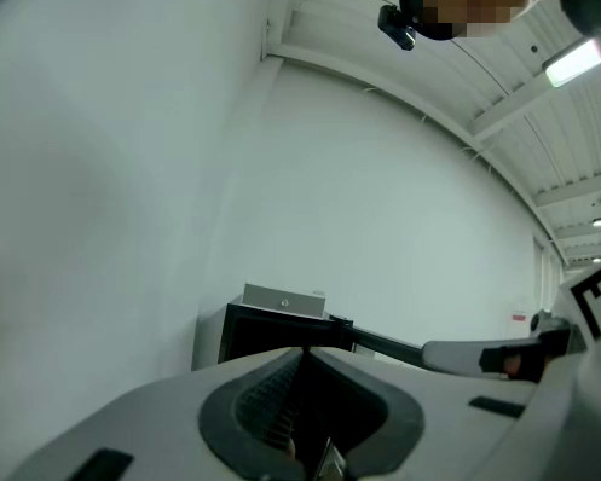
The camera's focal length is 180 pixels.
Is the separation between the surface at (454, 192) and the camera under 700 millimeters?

No

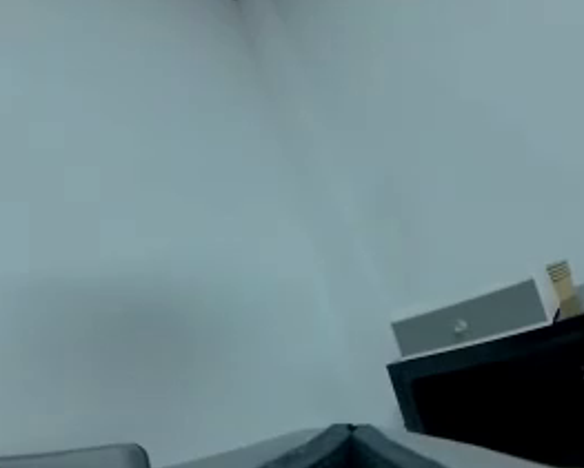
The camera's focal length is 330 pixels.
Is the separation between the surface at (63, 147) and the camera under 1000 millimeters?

Yes

